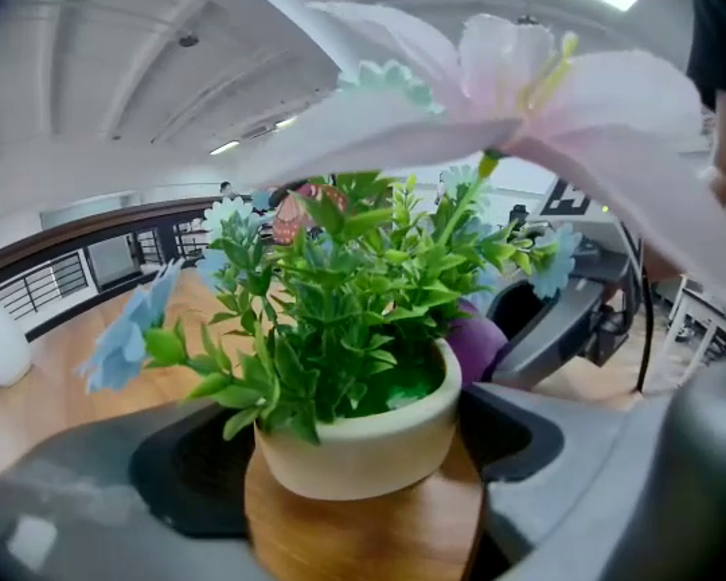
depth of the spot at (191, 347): 0.7 ft
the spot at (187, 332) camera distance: 0.8 ft
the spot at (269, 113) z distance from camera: 11.5 ft
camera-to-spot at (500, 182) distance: 11.8 ft
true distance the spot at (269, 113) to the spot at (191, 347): 18.6 ft
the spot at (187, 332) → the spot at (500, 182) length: 17.1 ft
